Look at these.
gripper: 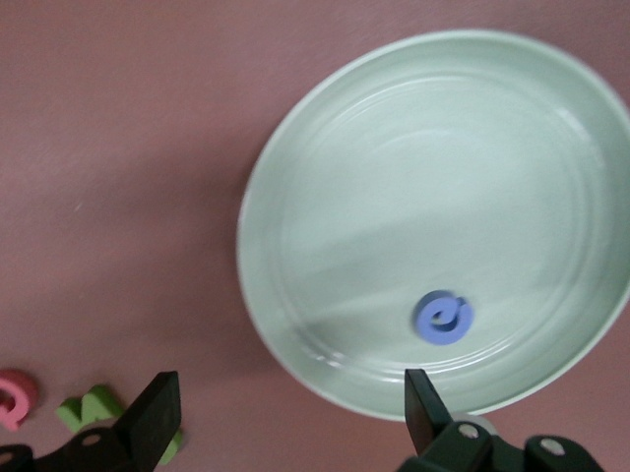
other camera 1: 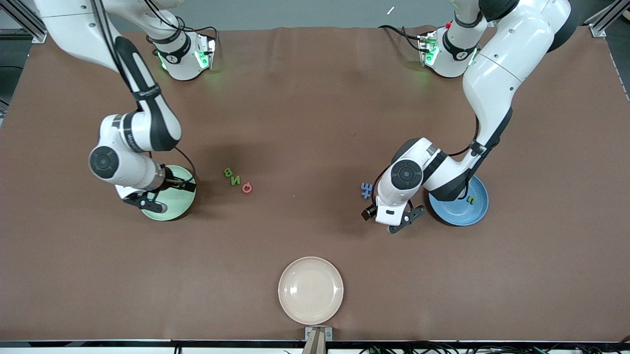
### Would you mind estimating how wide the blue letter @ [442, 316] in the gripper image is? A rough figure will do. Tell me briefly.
Approximately 32 millimetres.

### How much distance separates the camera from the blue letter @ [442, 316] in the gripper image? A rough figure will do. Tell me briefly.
Around 212 millimetres.

